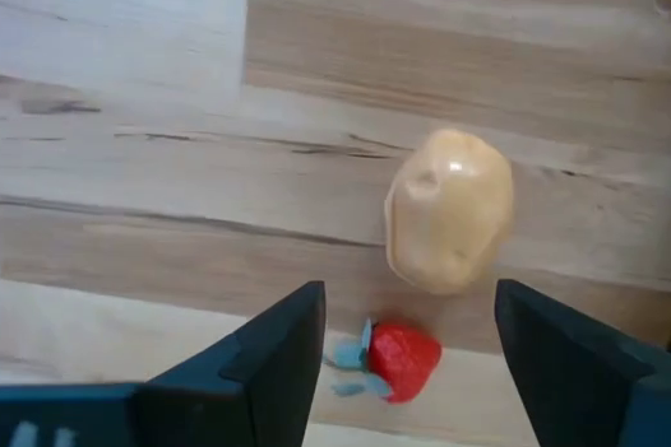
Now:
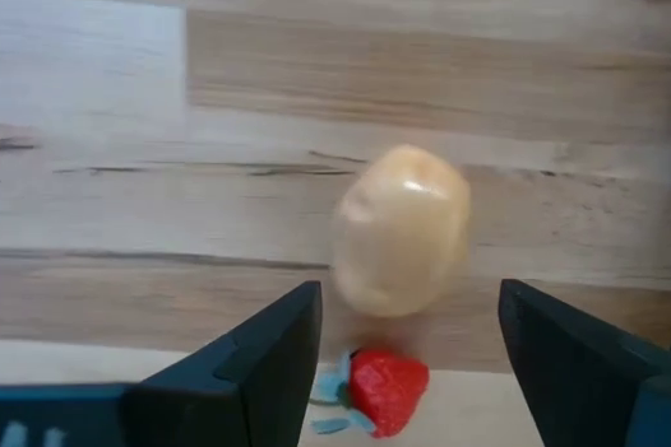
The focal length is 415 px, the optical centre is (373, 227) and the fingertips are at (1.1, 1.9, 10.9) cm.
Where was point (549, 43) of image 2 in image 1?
[578, 52]
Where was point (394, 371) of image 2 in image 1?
[412, 343]
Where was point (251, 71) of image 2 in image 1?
[303, 57]
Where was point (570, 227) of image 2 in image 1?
[584, 225]
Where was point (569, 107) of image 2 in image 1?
[592, 113]
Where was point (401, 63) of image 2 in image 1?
[438, 59]
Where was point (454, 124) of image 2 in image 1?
[484, 119]
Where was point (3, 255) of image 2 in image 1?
[58, 208]
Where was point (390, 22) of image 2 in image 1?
[432, 20]
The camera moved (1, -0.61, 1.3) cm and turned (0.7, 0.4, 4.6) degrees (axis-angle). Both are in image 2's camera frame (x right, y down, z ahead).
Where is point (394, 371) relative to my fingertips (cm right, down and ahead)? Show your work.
Match in image 1: (412, 343)
Lens distortion: small
Corrected for the turn = (412, 343) rotated by (-0.7, -0.4, -4.6) degrees = (419, 345)
Shift in y = 345 − 371 = -26 px
Pixels from centre = 345 − 227 = 118 px
Depth = (focal length × move down − pixels from centre × move ahead) ÷ shift = (415 × (-0.61) − 118 × 1.3) ÷ (-26) = (-253.15 − 153.4) ÷ (-26) = -406.55 ÷ (-26) = 15.6 cm
Right of the camera = (x − centre x) × depth ÷ focal length = (394 − 373) × 15.6 ÷ 415 = 0.8 cm
Down from the camera = (y − centre y) × depth ÷ focal length = (371 − 227) × 15.6 ÷ 415 = 5.4 cm
From the fingertips = (right, down, depth) − fingertips = (0.8, 5.4, 15.6) − (1.1, 1.9, 10.9) = (-0.3, 3.5, 4.7) cm
Would closing now pinch that exact spot? no
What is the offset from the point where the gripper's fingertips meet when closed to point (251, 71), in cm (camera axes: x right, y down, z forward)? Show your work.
Match in image 1: (303, 57)
Lens distortion: small
Corrected for the turn = (303, 57) rotated by (-0.7, -0.4, -4.6) degrees = (287, 69)
Shift in x = 287 − 251 = 36 px
Pixels from centre = 287 − 373 = -86 px
Depth = (focal length × move right − pixels from centre × move ahead) ÷ shift = (415 × 1 − (-86) × 1.3) ÷ 36 = (415 − (-111.8)) ÷ 36 = 526.8 ÷ 36 = 14.6 cm
Right of the camera = (x − centre x) × depth ÷ focal length = (251 − 373) × 14.6 ÷ 415 = -4.3 cm
Down from the camera = (y − centre y) × depth ÷ focal length = (71 − 227) × 14.6 ÷ 415 = -5.5 cm
From the fingertips = (right, down, depth) − fingertips = (-4.3, -5.5, 14.6) − (1.1, 1.9, 10.9) = (-5.4, -7.4, 3.7) cm
Would closing now pinch that exact spot? no
